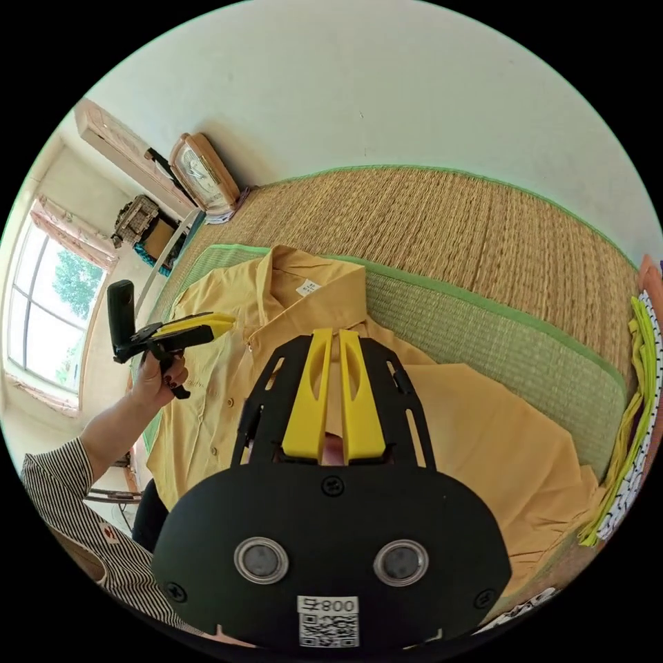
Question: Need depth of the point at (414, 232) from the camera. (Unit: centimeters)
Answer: About 20.5 cm from the camera.

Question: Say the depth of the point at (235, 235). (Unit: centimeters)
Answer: I'd estimate 42.1 cm.

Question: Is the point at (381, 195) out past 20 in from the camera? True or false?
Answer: false

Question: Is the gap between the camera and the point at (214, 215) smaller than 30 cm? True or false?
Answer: false

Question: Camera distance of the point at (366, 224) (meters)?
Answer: It's about 0.236 m away.

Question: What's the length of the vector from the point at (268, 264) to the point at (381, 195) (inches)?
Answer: Approximately 7.8 in.

